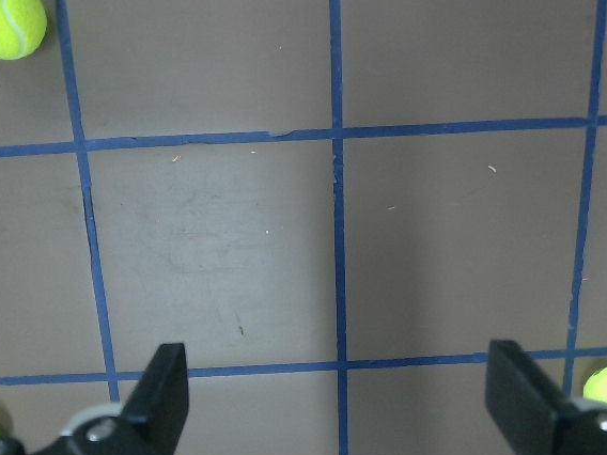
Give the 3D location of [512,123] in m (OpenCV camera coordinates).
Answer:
(0.197, -0.098, 0.471)

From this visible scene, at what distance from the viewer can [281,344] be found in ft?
1.668

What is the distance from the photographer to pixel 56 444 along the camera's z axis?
0.332ft

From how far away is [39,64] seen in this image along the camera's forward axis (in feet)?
1.470

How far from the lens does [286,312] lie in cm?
50.2

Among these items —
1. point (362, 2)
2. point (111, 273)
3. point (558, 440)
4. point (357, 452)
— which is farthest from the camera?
point (357, 452)

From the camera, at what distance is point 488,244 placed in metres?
0.492

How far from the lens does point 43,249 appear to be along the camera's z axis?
0.481 metres

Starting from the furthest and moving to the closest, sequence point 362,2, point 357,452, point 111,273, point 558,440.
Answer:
point 357,452 > point 111,273 > point 362,2 > point 558,440

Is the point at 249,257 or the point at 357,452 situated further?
the point at 357,452

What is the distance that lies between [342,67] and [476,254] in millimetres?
223

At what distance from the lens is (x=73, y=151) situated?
1.521 ft

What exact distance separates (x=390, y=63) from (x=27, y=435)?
0.531 metres

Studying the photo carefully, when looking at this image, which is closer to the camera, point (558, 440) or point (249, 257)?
point (558, 440)

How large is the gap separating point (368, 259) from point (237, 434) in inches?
9.26

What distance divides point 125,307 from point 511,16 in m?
0.459

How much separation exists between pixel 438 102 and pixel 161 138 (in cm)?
26.1

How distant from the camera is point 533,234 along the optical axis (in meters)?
0.492

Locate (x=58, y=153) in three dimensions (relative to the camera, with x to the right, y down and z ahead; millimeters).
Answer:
(-231, -70, 464)

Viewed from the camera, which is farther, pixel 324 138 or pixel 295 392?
pixel 295 392

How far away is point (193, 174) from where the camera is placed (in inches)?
18.55

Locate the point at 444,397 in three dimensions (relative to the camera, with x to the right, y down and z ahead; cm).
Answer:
(14.8, 18.0, 52.4)

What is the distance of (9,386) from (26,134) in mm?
262
